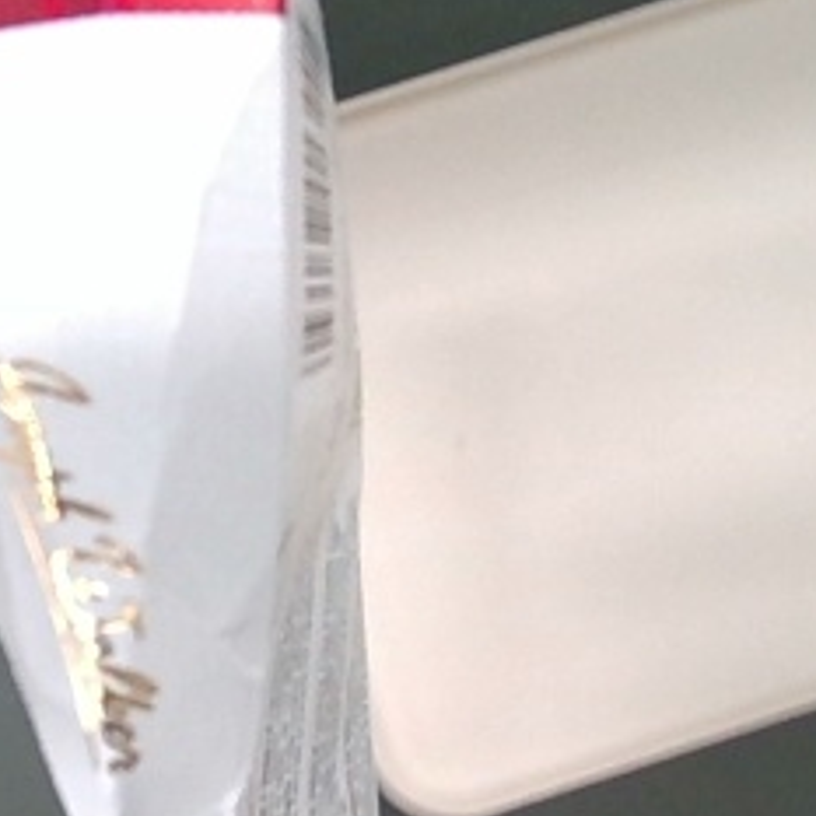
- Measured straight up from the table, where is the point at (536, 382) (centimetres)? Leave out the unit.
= 0.0
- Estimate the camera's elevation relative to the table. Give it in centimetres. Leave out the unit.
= 50.3
